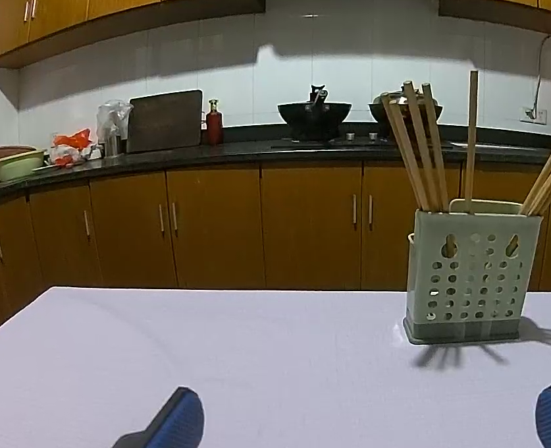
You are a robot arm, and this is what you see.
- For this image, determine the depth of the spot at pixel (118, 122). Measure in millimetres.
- 2106 millimetres
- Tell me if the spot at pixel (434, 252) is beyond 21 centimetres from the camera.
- yes
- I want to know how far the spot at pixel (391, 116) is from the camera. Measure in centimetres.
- 32.8 centimetres
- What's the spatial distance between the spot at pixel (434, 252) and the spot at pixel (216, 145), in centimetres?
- 177.4 centimetres
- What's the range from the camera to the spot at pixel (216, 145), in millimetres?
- 2036 millimetres
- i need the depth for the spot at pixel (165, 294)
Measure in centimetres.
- 59.2 centimetres
